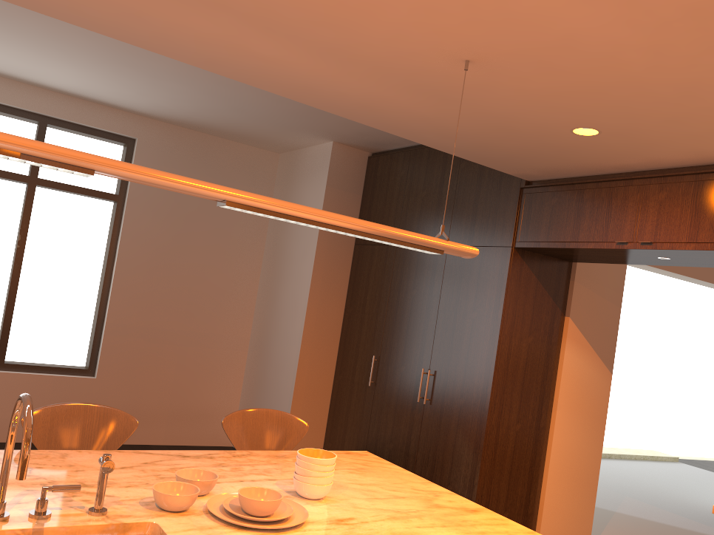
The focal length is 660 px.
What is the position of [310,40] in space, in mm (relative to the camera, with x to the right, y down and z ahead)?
(-182, -895, 2590)

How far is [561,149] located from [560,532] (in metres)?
2.85

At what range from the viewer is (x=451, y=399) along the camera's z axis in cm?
465

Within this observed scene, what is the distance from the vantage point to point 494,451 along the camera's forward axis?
4392 millimetres

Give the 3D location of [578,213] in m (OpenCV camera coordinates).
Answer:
(1.36, -0.33, 4.02)

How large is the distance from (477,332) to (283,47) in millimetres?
2555

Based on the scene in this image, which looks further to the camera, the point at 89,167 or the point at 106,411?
the point at 106,411

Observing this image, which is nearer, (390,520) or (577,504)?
(390,520)

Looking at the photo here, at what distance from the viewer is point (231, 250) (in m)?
6.50

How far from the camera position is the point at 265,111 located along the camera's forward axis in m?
5.24

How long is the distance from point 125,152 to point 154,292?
4.30ft

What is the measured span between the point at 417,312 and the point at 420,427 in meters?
0.87

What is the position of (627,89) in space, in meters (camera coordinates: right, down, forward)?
(1.07, -0.70, 2.59)

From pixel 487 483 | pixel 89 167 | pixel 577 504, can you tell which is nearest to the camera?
pixel 89 167

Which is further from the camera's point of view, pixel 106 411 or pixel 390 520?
pixel 106 411

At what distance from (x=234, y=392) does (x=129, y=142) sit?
8.50 ft

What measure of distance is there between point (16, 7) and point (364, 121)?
2153mm

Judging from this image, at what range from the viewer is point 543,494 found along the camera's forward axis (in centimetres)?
465

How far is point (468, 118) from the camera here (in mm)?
3269

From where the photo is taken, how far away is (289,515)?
76.6 inches

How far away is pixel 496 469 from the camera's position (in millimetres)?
4410

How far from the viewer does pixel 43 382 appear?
18.6 ft

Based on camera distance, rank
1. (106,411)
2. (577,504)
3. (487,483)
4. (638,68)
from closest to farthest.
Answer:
(638,68) < (106,411) < (487,483) < (577,504)
